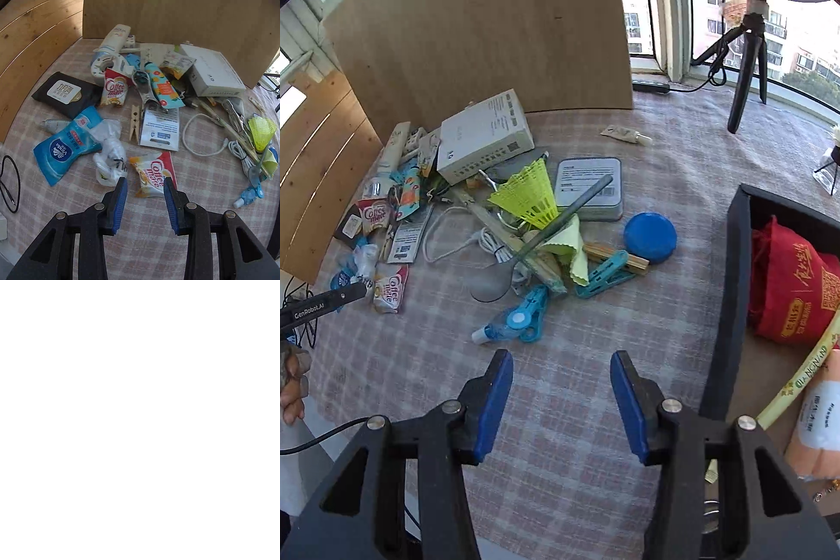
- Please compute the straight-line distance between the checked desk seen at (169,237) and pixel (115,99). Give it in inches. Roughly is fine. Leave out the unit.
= 8
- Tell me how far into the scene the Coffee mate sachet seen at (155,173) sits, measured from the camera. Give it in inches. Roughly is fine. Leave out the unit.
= 7
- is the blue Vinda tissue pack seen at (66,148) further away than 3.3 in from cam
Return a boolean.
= True
